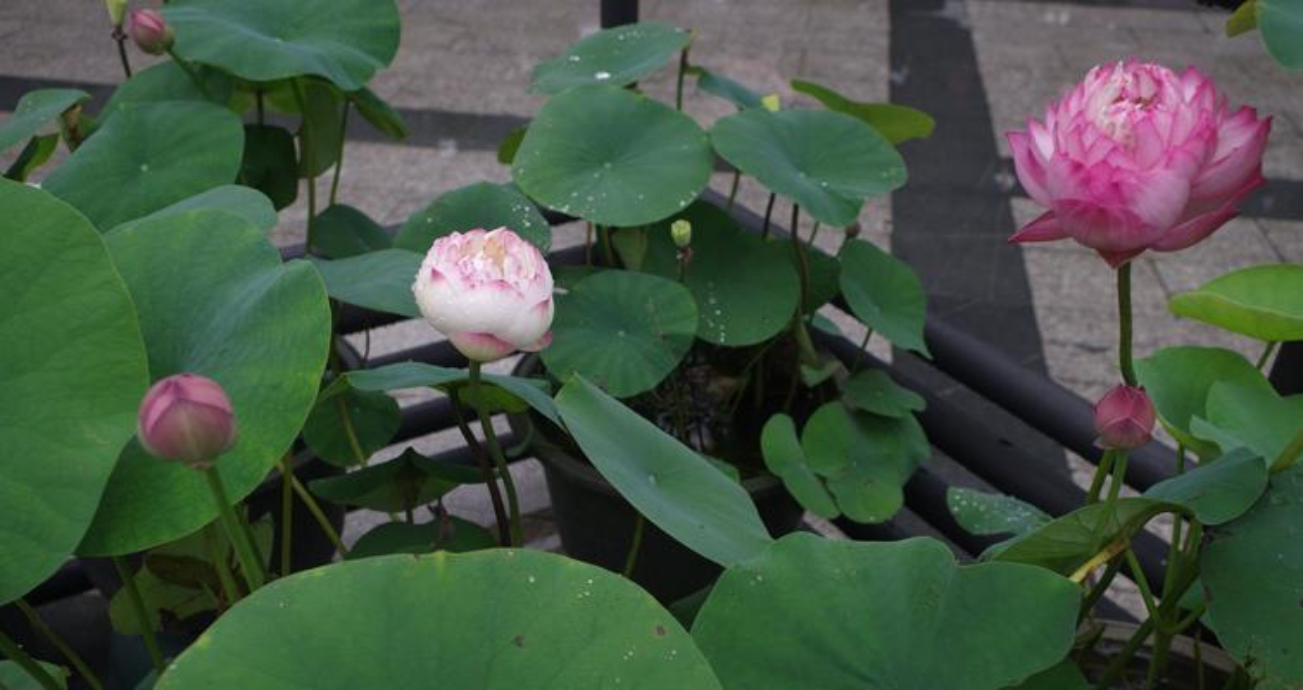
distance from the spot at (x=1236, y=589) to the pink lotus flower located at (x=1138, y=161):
1.2 ft
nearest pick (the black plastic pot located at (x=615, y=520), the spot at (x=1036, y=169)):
the spot at (x=1036, y=169)
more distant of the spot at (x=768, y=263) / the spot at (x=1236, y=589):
the spot at (x=768, y=263)
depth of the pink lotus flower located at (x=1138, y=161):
5.1 ft
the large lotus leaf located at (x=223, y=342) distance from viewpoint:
5.3 ft
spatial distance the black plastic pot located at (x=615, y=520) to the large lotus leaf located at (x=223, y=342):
2.8 ft
